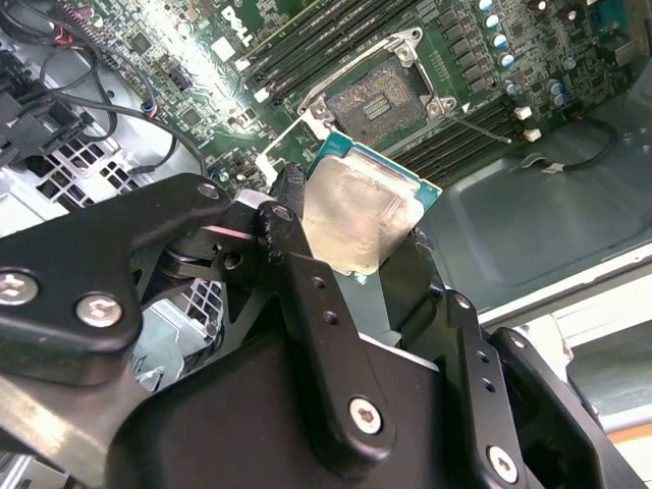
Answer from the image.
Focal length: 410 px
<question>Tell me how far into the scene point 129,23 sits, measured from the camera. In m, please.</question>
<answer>0.272 m, roughly.</answer>
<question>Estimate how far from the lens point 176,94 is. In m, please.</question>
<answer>Roughly 0.300 m from the viewpoint.</answer>
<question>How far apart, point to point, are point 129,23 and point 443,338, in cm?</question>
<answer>Looks like 29.2 cm.</answer>
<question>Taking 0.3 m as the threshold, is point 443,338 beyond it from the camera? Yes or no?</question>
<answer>no</answer>
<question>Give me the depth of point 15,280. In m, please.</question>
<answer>About 0.059 m from the camera.</answer>
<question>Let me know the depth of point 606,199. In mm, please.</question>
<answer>Somewhere near 238 mm.</answer>
